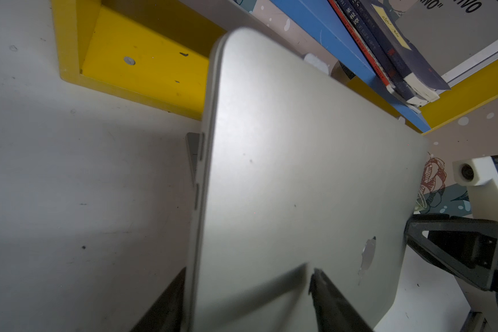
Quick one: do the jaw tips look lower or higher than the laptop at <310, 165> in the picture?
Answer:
lower
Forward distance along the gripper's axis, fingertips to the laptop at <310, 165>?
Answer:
16 mm
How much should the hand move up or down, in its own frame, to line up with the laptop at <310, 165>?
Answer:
50 mm up
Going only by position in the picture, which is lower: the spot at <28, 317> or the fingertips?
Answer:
the spot at <28, 317>
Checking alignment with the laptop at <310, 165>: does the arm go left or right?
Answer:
right
